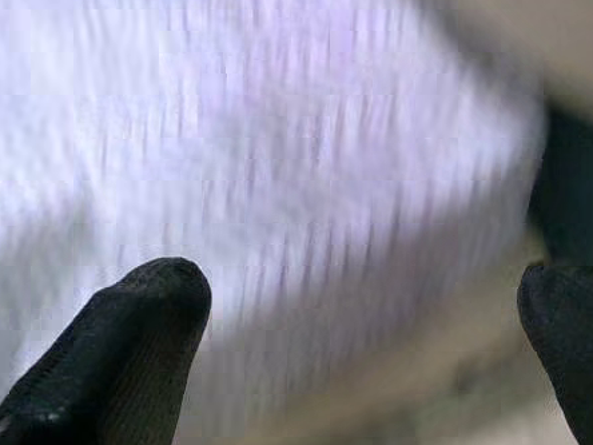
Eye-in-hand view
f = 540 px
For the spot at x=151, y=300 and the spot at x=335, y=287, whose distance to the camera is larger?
The spot at x=335, y=287
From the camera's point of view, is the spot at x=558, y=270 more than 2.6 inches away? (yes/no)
Yes
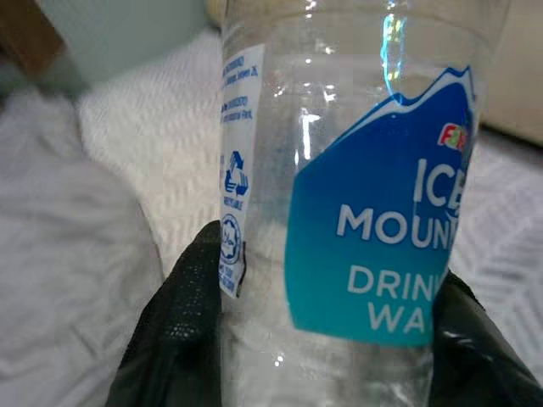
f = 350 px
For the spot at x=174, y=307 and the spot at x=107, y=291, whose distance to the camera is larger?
The spot at x=107, y=291
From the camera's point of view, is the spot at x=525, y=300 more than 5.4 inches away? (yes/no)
Yes
